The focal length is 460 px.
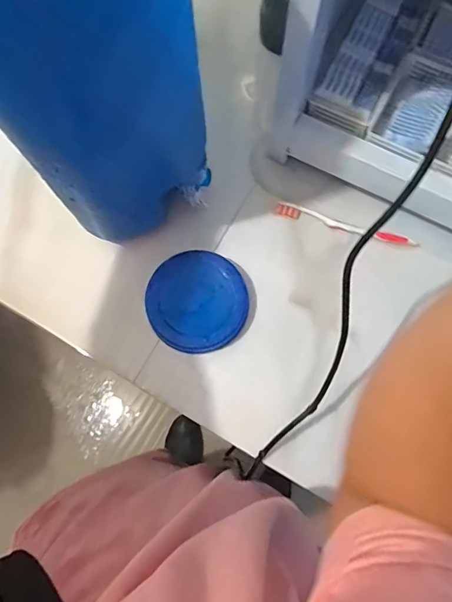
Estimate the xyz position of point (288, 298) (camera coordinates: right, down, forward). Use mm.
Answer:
(78, -3, 574)

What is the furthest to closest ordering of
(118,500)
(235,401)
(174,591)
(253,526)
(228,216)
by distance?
(228,216) → (235,401) → (118,500) → (253,526) → (174,591)

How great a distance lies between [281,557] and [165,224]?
40.1cm

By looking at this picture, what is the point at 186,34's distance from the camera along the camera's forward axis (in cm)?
33.9

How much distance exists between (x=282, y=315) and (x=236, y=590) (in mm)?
338

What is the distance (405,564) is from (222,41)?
679mm

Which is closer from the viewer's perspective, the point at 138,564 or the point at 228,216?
the point at 138,564

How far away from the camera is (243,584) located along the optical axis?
0.280 metres

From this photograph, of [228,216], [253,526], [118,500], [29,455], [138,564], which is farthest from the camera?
[29,455]

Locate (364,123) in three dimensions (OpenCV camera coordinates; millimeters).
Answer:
(154, -198, 512)

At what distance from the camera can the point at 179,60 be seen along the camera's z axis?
0.349m

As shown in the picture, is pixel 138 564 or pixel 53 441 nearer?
pixel 138 564

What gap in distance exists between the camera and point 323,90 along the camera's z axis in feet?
1.677

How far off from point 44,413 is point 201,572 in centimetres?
121.5

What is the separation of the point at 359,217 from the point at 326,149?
0.093m

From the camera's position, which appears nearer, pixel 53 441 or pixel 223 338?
pixel 223 338

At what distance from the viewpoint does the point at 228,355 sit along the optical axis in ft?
1.803

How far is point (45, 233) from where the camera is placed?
60.8 cm

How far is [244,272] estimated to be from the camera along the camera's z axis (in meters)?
0.575

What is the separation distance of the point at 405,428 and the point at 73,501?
11.42 inches

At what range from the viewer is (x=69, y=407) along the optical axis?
4.543 feet

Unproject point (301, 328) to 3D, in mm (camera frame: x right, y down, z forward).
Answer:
(92, 33, 560)

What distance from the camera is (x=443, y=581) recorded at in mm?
236
